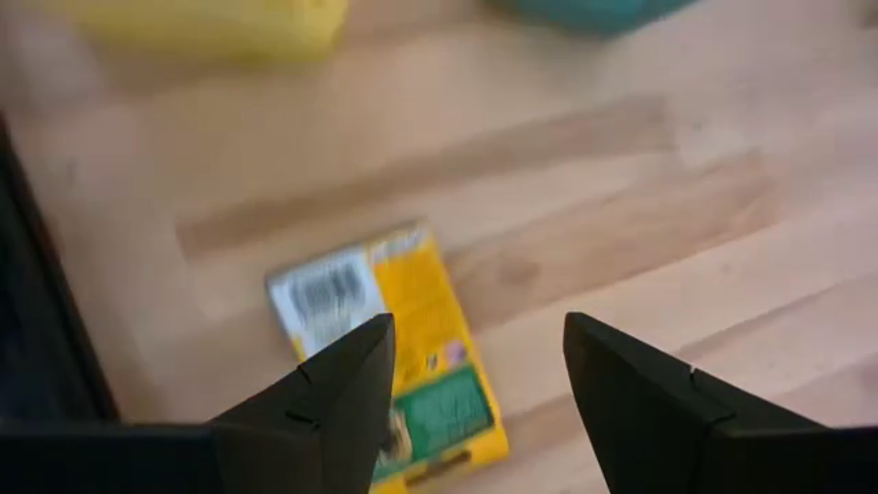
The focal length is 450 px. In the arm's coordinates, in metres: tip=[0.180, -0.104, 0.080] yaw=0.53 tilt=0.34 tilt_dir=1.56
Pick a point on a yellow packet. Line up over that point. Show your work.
Yellow packet: at (424, 310)
Where the gripper would land: (432, 284)
Gap right in the picture: about -0.003 m
Gap up in the picture: about -0.011 m
Picture right, in the arm's axes = (cos(yaw), sin(yaw)) = (cos(0.53), sin(0.53)) = (0.863, 0.506)
Picture up, in the arm's axes = (-sin(yaw), cos(yaw)) = (-0.506, 0.863)
Move = gap right * picture right + gap up * picture up = -0.003 * (0.863, 0.506) + (-0.011) * (-0.506, 0.863) = (0.003, -0.011) m
Goal = tip + move = (0.180, -0.104) + (0.003, -0.011) = (0.183, -0.115) m
Length of the move = sqrt(0.003^2 + (-0.011)^2) = 0.011 m
Lined up before moving (within 0.02 m)? 0.011 < 0.02, so yes
